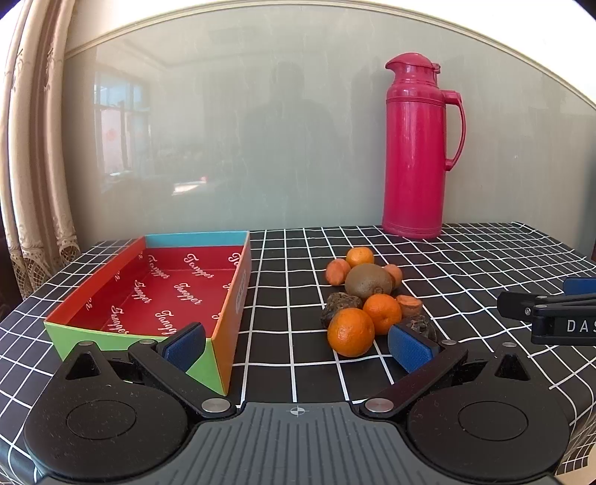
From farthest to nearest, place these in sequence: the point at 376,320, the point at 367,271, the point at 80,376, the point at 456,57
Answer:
the point at 456,57, the point at 367,271, the point at 376,320, the point at 80,376

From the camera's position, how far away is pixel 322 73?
51.0 cm

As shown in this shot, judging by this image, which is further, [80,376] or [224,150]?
[224,150]

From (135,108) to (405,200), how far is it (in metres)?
0.64

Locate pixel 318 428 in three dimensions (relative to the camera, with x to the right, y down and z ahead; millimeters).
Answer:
(5, 38, 53)

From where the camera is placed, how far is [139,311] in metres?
0.29

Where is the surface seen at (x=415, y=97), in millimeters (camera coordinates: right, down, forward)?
(225, -305, 431)

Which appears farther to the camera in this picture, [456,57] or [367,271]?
[456,57]

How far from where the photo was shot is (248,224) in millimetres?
621

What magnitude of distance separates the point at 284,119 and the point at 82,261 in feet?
1.69

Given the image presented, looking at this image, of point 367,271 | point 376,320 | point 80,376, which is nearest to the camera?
point 80,376

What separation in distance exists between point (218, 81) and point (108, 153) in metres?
0.32

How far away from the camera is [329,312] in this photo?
266mm

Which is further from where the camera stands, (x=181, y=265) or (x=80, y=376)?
(x=181, y=265)

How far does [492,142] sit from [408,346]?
2.471ft

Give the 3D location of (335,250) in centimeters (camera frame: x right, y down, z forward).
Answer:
(6.4, -1.2, 47.6)

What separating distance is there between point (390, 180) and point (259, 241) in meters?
0.29

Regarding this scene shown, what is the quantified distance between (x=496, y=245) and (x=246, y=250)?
50.6 centimetres

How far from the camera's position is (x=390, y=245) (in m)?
0.49

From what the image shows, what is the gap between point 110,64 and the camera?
0.44 meters

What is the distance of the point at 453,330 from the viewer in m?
0.25

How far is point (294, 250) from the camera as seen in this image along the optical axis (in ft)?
1.56

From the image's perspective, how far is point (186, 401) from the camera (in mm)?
60
